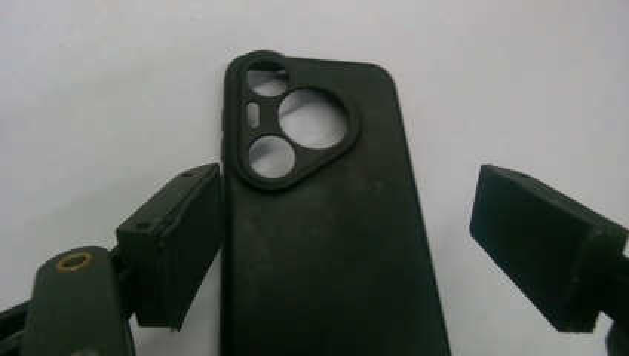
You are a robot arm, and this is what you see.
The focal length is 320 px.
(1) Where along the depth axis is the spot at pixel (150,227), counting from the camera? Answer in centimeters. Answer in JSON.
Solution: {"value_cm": 6.2}
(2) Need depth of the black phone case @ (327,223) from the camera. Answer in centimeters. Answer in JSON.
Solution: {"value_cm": 12.2}
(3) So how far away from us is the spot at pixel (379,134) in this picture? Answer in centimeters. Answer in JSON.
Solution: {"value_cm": 14.0}
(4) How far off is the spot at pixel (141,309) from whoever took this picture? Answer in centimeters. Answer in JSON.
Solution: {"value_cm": 6.5}
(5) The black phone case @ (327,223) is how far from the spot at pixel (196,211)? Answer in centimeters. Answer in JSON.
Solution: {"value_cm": 5.6}
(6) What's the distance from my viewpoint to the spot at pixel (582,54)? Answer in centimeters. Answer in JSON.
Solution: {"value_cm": 20.5}
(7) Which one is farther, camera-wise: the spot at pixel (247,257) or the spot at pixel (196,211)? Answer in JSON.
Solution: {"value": "spot at pixel (247,257)"}
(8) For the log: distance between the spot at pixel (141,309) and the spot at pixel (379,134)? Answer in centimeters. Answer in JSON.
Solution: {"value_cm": 10.9}
